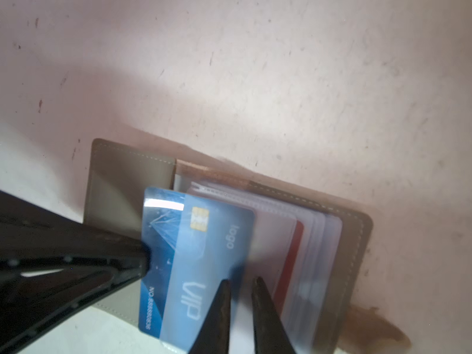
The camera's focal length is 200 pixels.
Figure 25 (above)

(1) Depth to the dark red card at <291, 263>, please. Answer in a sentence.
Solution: Its depth is about 0.091 m.
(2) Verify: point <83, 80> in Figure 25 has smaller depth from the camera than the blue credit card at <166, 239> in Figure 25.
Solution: No
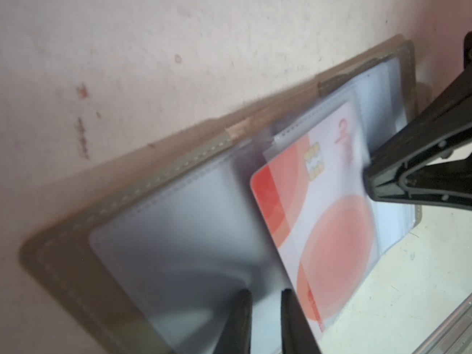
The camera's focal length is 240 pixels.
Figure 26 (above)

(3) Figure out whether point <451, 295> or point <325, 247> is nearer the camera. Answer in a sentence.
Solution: It's point <325, 247>.
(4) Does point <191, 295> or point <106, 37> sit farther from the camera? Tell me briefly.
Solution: point <191, 295>
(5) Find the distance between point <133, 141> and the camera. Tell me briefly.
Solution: Approximately 0.073 m.
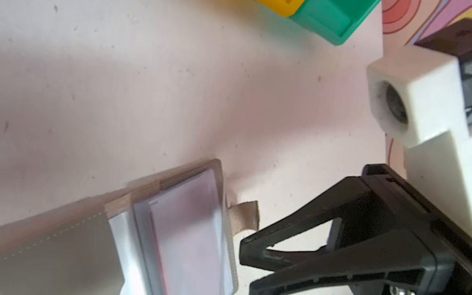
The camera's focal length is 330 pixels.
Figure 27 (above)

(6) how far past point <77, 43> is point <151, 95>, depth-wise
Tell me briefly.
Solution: About 0.037 m further away.
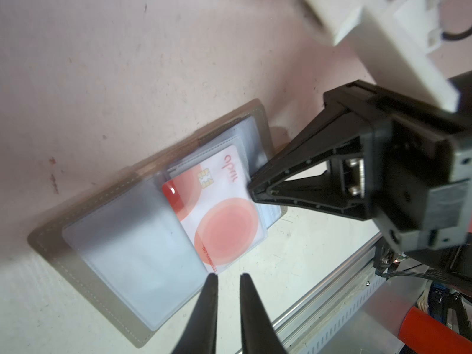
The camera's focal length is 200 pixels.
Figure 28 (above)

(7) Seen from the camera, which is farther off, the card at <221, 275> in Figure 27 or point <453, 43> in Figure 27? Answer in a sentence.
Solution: I think the card at <221, 275> in Figure 27.
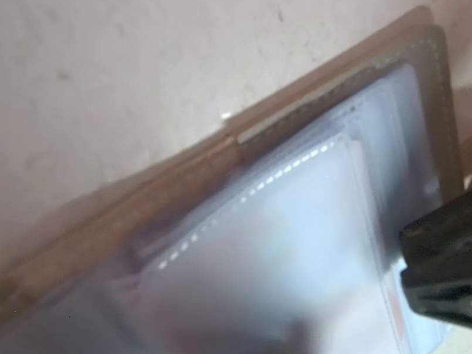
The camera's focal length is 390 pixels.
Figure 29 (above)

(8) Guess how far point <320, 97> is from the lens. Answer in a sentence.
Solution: I'd say 0.087 m.
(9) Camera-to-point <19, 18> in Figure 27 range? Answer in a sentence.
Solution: It's 0.142 m away.
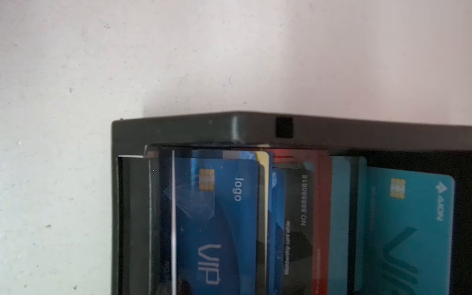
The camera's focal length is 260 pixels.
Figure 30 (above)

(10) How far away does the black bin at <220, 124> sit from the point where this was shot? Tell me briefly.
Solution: 0.087 m.
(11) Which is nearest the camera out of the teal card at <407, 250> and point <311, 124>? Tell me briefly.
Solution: point <311, 124>
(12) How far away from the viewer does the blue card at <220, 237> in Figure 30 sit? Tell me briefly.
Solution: 0.144 m from the camera.
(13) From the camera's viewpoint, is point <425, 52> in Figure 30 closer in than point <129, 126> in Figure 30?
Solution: No
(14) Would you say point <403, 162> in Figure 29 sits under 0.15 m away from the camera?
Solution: Yes
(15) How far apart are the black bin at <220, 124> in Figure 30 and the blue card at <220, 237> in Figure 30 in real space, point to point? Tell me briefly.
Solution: Estimated: 0.077 m.
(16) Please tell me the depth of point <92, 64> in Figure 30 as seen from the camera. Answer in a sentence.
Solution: The depth is 0.132 m.
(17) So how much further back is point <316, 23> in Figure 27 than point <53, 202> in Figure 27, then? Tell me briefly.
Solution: Looks like 0.172 m.
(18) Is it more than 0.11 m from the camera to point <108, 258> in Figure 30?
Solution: Yes
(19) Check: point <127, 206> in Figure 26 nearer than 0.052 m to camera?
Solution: No
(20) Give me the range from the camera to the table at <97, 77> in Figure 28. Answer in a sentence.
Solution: The camera is 0.096 m from the table at <97, 77> in Figure 28.
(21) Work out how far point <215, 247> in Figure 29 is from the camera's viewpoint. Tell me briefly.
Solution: Close to 0.084 m.
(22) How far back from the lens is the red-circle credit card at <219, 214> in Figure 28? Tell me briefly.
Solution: Looks like 0.148 m.
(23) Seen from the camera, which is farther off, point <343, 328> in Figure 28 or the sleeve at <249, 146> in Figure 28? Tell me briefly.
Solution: Point <343, 328> in Figure 28, by depth.
